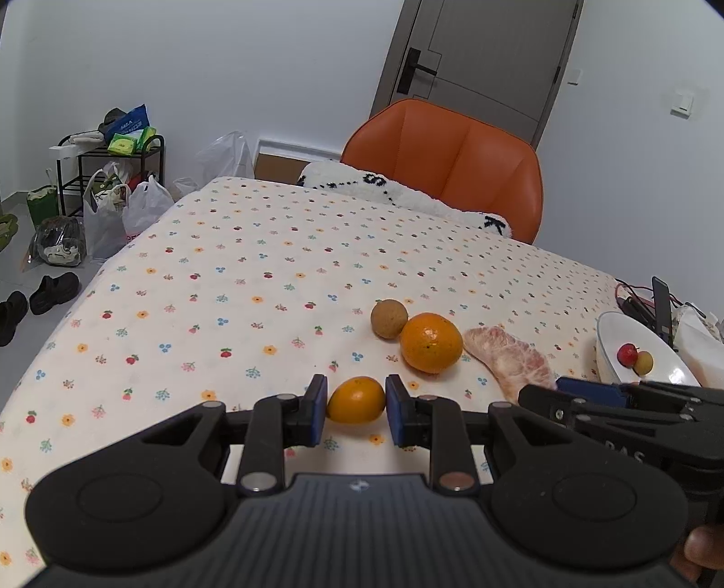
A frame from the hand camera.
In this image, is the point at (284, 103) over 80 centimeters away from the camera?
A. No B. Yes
B
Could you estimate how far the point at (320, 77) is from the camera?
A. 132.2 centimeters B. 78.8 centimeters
A
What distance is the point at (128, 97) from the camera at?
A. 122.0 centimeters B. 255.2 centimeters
A
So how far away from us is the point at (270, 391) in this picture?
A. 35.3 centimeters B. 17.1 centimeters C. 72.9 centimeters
B
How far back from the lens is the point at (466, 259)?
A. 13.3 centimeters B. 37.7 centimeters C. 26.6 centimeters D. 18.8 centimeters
B
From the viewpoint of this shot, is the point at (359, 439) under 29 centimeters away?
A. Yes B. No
A
